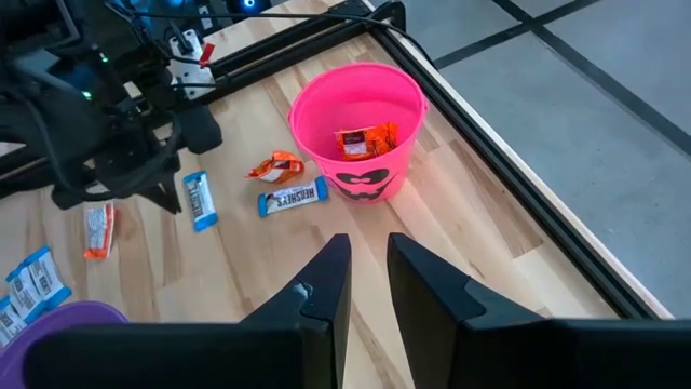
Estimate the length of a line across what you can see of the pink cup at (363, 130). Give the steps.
Actual size ≈ 14.5 cm
Endpoints: (292, 106), (412, 147)
Size in pixels = √((412 − 292)² + (147 − 106)²) = 127 px
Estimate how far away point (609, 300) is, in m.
0.35
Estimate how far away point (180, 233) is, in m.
0.47
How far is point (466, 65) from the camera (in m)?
1.67
